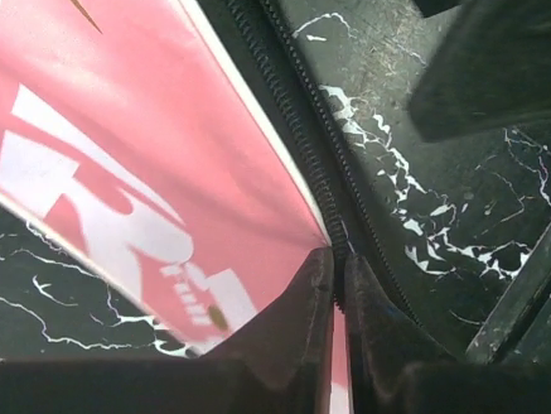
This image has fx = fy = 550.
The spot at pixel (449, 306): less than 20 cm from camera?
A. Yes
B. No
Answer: B.
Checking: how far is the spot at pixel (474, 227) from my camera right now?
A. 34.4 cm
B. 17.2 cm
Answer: A.
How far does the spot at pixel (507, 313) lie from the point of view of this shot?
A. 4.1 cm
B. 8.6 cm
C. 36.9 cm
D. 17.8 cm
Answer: C.
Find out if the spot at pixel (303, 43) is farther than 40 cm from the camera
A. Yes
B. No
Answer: B.
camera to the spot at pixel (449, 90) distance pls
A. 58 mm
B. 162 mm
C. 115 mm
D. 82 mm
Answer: C.
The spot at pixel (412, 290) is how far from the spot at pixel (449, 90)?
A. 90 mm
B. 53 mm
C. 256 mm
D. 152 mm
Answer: C.
